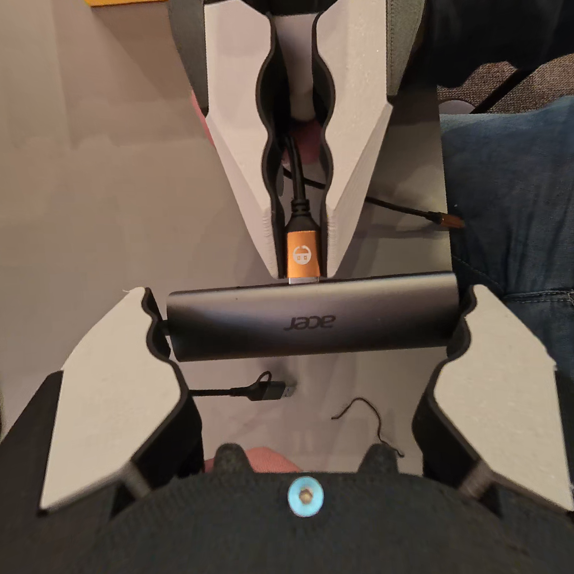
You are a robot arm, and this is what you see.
> Can you estimate how far the grey table at <76, 176> is from the dark grey USB hub at <311, 315>? Say it as you would aloud.
Twenty-seven centimetres.
> At what distance from the camera does the dark grey USB hub at <311, 315> appear? Say it as you would aloud.
Eleven centimetres.
> Looking at this photo, what's the depth of pixel <414, 335>? Say it as you would aloud.
Ten centimetres.
> What is the distance between the camera and the grey table at <76, 176>? Say it as you would aloud.
Twenty-seven centimetres.
> Pick the nearer of pixel <285, 21> and pixel <209, 143>.
Pixel <285, 21>.
